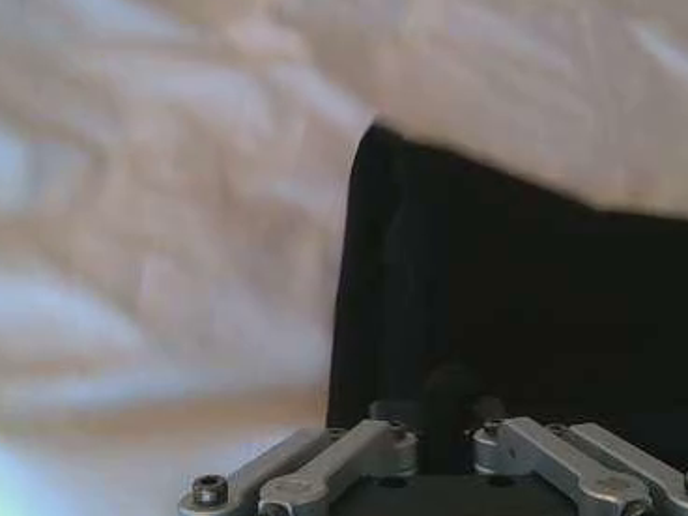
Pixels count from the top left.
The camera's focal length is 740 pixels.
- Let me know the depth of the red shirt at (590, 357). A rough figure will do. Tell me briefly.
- This image doesn't seem to have a red shirt in it.
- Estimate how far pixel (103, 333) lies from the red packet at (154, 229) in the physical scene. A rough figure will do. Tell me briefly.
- I can't find the red packet in this picture.
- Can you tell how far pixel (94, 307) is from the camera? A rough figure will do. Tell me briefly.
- Pixel (94, 307) lies at roughly 0.27 m from the camera.
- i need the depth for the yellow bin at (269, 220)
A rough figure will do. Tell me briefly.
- This photo doesn't show any yellow bin.
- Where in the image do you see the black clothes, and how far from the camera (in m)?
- (653, 348), 0.30 m
